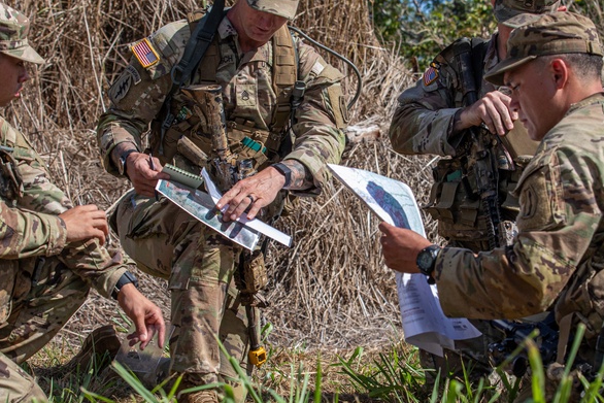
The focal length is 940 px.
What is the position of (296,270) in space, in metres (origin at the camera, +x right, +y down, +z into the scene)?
(-0.04, 0.46, 6.22)

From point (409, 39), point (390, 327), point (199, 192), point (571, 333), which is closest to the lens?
point (571, 333)

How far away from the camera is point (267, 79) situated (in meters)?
4.31

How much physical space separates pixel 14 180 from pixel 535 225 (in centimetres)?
212

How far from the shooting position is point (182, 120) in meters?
4.30

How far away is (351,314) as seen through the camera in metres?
6.22

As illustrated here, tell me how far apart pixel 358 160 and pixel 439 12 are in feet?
11.3

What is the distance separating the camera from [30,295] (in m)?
3.94

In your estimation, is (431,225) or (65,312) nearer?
(65,312)

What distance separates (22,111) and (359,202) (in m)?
2.33

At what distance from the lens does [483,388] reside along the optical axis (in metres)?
3.61

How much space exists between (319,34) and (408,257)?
3730 mm

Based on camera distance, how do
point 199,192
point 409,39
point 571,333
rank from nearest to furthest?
point 571,333
point 199,192
point 409,39

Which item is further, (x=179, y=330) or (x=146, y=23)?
(x=146, y=23)

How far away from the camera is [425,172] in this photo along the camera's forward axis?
6873 millimetres

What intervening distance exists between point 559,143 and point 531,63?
1.12ft

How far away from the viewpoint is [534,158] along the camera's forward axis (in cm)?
291

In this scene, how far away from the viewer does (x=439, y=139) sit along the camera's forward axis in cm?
416

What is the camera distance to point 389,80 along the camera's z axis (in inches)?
272

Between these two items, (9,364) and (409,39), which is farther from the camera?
(409,39)

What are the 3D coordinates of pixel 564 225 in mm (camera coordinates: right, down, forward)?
(794, 72, 2850)

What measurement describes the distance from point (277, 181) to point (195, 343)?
779 mm

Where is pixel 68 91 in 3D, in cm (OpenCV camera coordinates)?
(-163, -77, 658)
